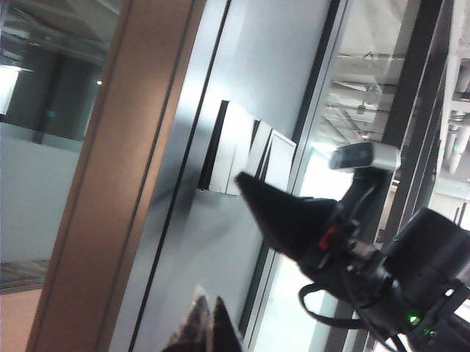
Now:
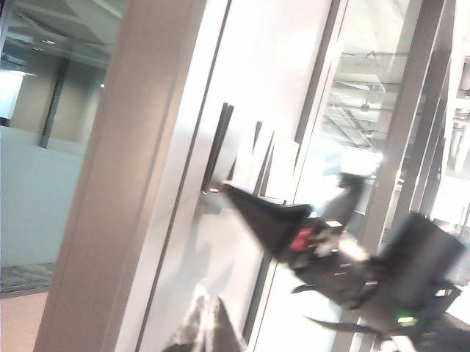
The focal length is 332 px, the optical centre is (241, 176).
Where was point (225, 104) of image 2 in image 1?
[224, 102]
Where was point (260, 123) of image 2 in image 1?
[258, 122]
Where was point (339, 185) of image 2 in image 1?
moved
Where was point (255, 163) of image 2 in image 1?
[253, 161]
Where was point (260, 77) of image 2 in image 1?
[258, 75]
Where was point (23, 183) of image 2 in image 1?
[17, 179]
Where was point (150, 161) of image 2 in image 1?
[147, 158]
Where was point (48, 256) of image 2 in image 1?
[42, 253]
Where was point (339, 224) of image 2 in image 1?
moved
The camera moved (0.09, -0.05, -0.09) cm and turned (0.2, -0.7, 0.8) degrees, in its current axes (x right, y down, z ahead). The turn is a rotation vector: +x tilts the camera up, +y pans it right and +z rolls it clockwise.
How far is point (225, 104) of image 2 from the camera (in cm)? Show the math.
In image 1: (224, 102)
Lens distortion: small
With the camera's turn undone = (224, 102) rotated by (-0.2, 0.7, -0.8) degrees = (227, 103)
Shift in x = 227 - 225 = 2 px, too small to triangulate
Estimated depth ≈ 29.2 cm
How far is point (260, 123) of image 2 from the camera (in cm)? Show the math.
In image 1: (258, 122)
Lens distortion: small
With the camera's turn undone = (258, 122) rotated by (-0.2, 0.7, -0.8) degrees = (261, 123)
Shift in x = 261 - 260 = 1 px, too small to triangulate
Estimated depth ≈ 35.0 cm
